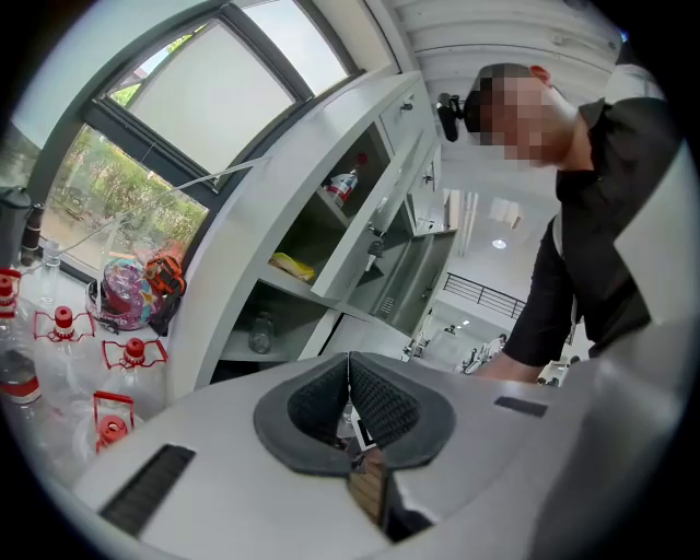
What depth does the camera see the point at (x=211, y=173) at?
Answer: In camera coordinates, the point at (x=211, y=173) has a depth of 62.7 cm.
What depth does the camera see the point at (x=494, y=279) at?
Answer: In camera coordinates, the point at (x=494, y=279) has a depth of 524.2 cm.
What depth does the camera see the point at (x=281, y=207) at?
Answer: In camera coordinates, the point at (x=281, y=207) has a depth of 26.5 cm.
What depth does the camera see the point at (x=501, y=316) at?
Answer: In camera coordinates, the point at (x=501, y=316) has a depth of 490.7 cm.
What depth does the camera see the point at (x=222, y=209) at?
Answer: In camera coordinates, the point at (x=222, y=209) has a depth of 63.6 cm.
